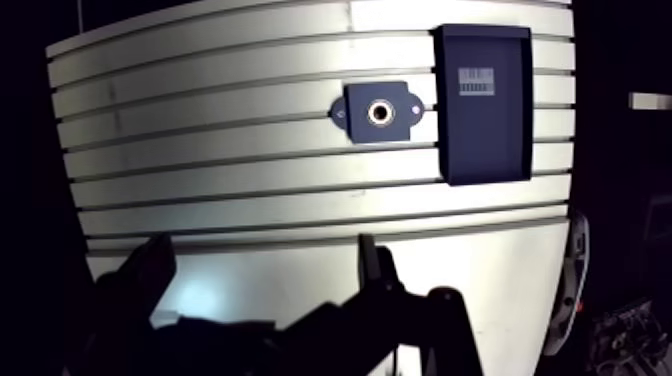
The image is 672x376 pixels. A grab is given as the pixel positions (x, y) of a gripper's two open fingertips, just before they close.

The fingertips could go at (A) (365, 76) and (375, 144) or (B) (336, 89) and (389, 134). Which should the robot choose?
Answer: A

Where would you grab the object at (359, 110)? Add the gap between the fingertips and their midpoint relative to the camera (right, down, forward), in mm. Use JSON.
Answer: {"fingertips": [[367, 76], [371, 145]], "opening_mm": 90, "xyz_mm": [48, -111, 478]}

